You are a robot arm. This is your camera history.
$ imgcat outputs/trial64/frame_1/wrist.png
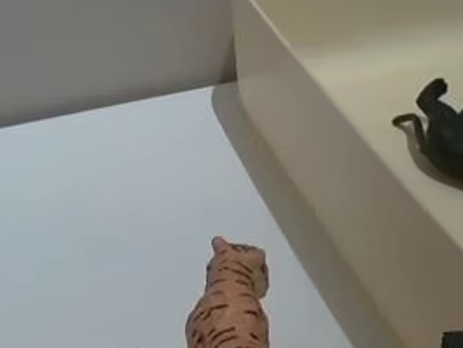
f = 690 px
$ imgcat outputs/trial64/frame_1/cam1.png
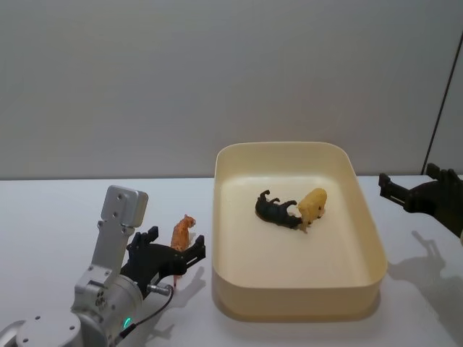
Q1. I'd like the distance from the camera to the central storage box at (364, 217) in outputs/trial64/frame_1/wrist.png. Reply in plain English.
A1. 23.7 centimeters or so.

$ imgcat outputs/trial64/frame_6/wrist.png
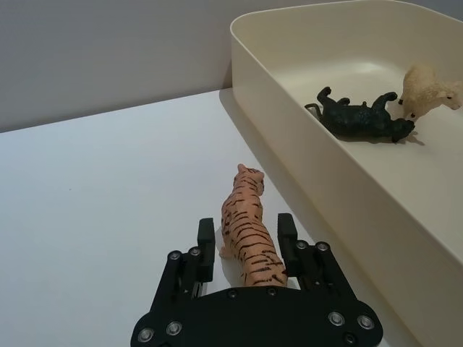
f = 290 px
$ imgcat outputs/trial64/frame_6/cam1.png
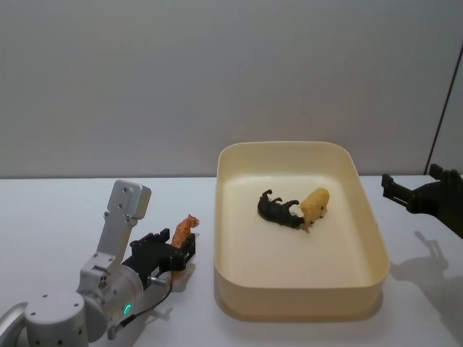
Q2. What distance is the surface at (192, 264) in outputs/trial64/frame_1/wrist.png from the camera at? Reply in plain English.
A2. It's about 28.5 centimeters away.

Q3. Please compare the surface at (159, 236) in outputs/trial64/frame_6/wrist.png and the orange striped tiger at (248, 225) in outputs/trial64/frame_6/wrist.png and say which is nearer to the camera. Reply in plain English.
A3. Looks like the orange striped tiger at (248, 225) in outputs/trial64/frame_6/wrist.png.

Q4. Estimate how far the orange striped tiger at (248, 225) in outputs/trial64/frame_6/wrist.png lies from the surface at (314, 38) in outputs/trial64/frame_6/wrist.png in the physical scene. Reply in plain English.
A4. Somewhere around 27.4 centimeters.

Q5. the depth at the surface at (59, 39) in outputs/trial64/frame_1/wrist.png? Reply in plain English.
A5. Looks like 34.2 centimeters.

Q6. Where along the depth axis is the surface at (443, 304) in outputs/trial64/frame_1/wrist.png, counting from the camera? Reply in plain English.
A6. Close to 19.9 centimeters.

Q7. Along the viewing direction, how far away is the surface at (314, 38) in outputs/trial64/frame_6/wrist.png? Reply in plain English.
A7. 33.9 centimeters or so.

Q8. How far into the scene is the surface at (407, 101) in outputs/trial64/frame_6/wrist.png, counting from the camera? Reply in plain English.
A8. 27.2 centimeters from the camera.

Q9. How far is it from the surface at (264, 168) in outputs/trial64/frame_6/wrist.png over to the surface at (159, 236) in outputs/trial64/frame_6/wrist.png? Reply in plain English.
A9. They're about 10.8 centimeters apart.

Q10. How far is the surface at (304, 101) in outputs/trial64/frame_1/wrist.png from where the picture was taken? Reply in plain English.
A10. The depth is 25.9 centimeters.

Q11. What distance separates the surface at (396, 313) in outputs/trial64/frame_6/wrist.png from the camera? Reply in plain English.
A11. It's roughly 17.8 centimeters from the lens.

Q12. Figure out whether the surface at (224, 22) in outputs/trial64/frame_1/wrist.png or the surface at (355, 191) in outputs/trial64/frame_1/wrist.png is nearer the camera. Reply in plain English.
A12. Pretty sure it's the surface at (355, 191) in outputs/trial64/frame_1/wrist.png.

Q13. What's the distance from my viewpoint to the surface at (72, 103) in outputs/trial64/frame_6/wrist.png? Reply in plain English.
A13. That's 27.7 centimeters.

